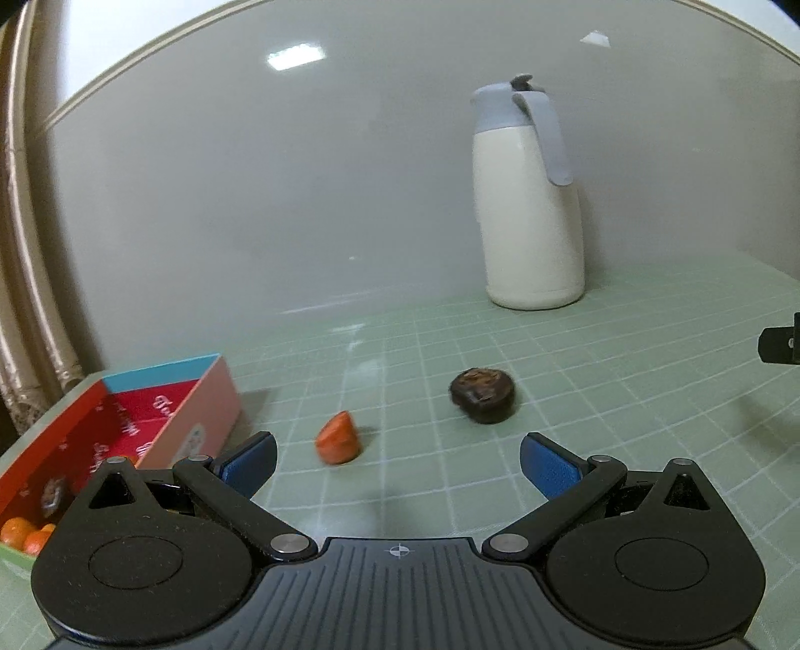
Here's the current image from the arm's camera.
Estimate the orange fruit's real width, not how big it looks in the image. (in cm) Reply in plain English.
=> The orange fruit is roughly 3.1 centimetres across.
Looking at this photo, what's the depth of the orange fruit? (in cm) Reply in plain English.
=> The camera is separated from the orange fruit by 23.5 centimetres.
